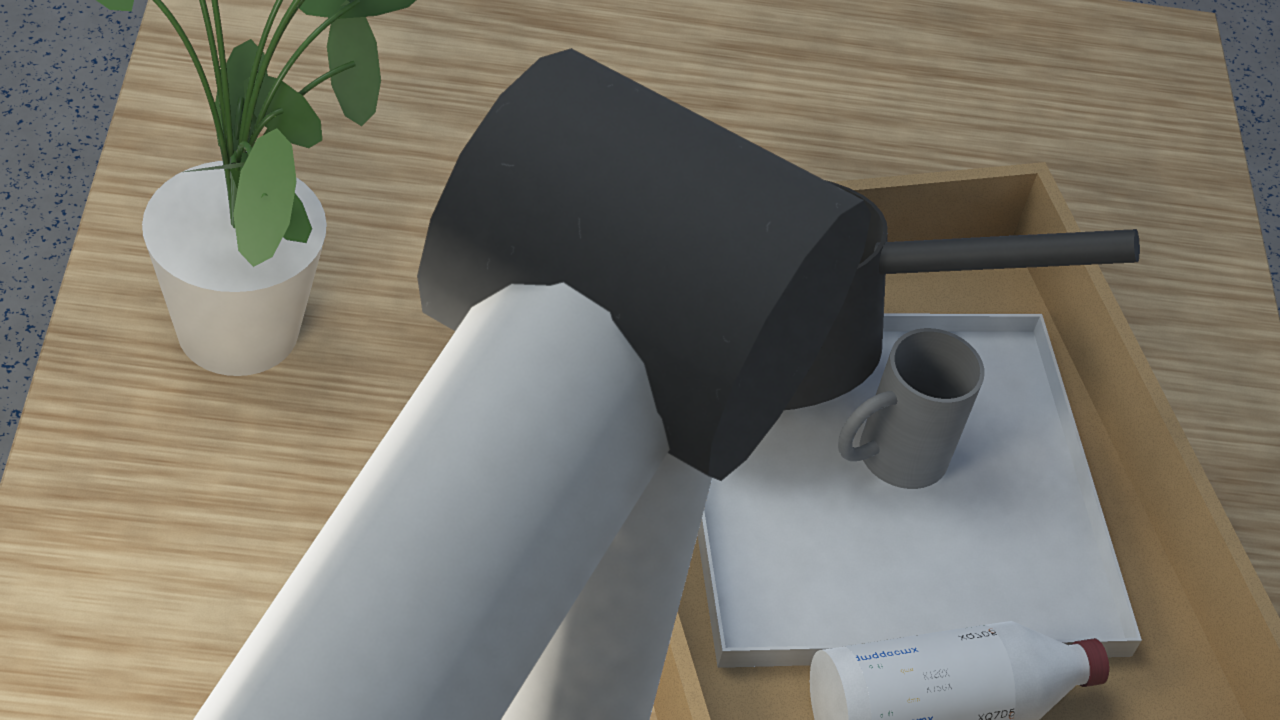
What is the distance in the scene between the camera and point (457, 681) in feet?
1.960

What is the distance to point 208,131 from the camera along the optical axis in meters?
1.587

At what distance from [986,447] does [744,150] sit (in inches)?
34.06

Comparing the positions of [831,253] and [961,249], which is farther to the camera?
[961,249]

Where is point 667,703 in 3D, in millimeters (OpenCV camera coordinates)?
(17, 214, 1276)

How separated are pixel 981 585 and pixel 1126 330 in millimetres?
224

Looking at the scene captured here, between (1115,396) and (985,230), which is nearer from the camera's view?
(1115,396)

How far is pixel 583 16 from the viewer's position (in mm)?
1731

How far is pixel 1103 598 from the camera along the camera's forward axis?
1.405 meters

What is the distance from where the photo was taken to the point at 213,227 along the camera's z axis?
4.518 feet

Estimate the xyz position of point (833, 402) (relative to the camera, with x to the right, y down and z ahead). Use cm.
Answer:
(14.0, 3.1, 148.6)

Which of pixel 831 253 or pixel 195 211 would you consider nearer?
pixel 831 253

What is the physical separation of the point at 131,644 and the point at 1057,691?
58.6 centimetres

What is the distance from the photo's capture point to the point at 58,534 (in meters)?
1.336

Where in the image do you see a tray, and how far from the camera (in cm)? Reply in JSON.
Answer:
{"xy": [919, 551], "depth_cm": 141.0}

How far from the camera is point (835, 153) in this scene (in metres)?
1.663

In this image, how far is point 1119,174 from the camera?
1.692m

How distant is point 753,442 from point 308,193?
0.782 meters
